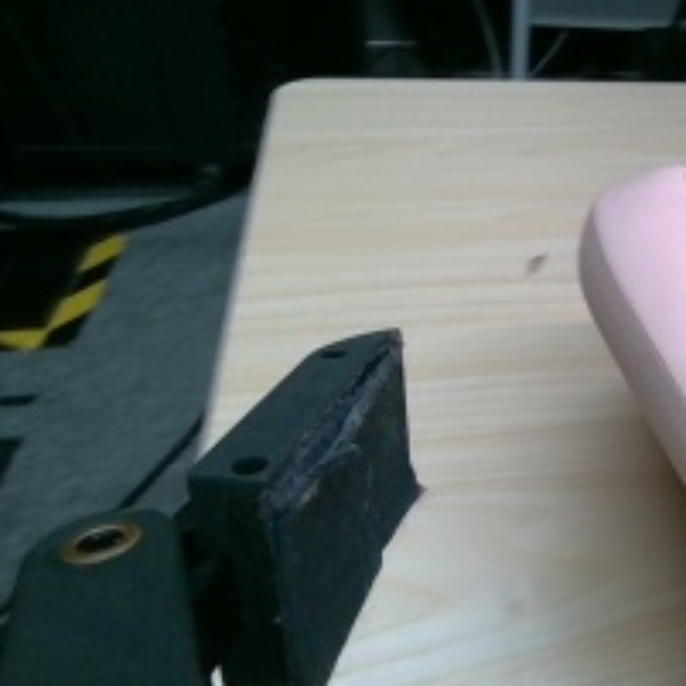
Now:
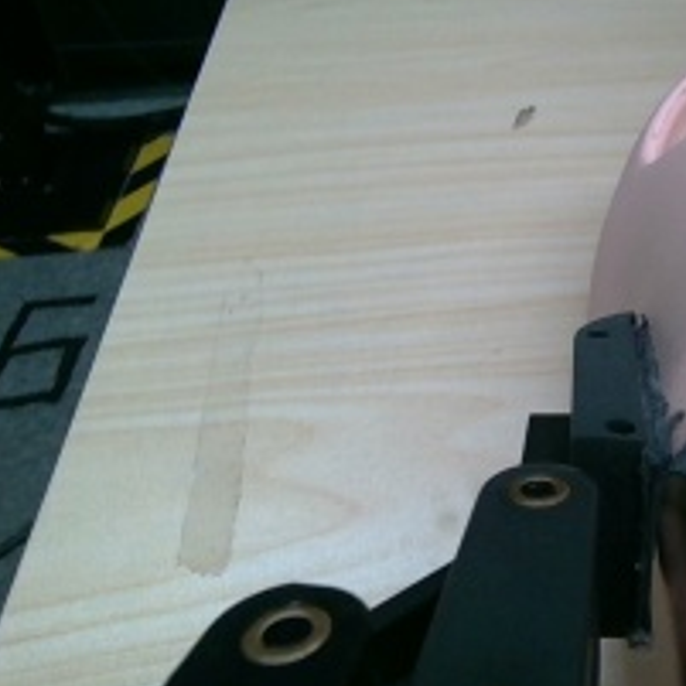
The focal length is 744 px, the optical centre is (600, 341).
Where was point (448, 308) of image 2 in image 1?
[494, 431]
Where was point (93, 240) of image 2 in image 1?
[36, 339]
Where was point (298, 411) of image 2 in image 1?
hidden
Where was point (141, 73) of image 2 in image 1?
[96, 174]
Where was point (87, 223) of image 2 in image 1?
[29, 321]
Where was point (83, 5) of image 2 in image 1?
[46, 109]
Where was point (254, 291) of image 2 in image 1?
hidden
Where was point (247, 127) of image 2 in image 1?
[299, 268]
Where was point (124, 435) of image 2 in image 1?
hidden
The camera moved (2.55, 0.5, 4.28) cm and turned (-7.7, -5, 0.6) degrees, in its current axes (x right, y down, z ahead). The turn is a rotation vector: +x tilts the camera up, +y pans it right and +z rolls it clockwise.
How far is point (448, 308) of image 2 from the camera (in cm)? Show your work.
Match in image 1: (494, 431)
Lens distortion: small
Without the rotation = (494, 431) rotated by (7.7, 5, -0.6) degrees = (561, 331)
Parallax in x = 561 - 448 = 113 px
Pixels from centre = 561 - 600 = -39 px
Depth = (focal length * move right - pixels from centre * move ahead) / parallax = (744 * 2.55 - (-39) * 4.28) / 113 = (1897.2 - (-166.92)) / 113 = 2064.12 / 113 = 18.3 cm
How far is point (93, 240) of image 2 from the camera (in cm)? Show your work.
Match in image 1: (36, 339)
Lens distortion: too large to triangulate
Depth by eye ≈ 113.1 cm
